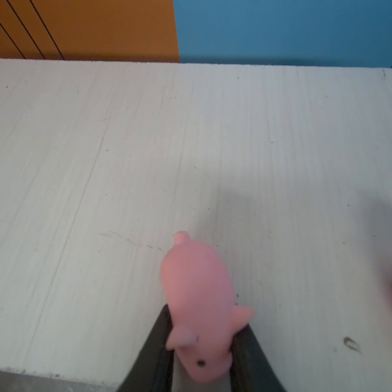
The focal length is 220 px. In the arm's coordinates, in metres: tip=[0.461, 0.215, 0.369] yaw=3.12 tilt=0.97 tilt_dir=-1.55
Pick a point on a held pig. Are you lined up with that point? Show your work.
Held pig: pixel (200, 305)
Going straight down, the gripper lands at: (198, 315)
Error right in the image ≈ 0.002 m
Error up in the image ≈ 0.003 m
Image right, in the arm's axes = (cos(yaw), sin(yaw)) = (cos(3.12), sin(3.12)) = (-1.000, 0.022)
Image up, in the arm's axes = (-sin(yaw), cos(yaw)) = (-0.022, -1.000)
Move = error right · image right + error up · image up = 0.002 · (-1.000, 0.022) + 0.003 · (-0.022, -1.000) = (-0.002, -0.003) m
Target = tip + move = (0.461, 0.215) + (-0.002, -0.003) = (0.459, 0.212) m
Distance to move = √((-0.002)² + (-0.003)²) = 0.004 m
Lined up (within 0.02 m)? 0.004 < 0.02, so yes
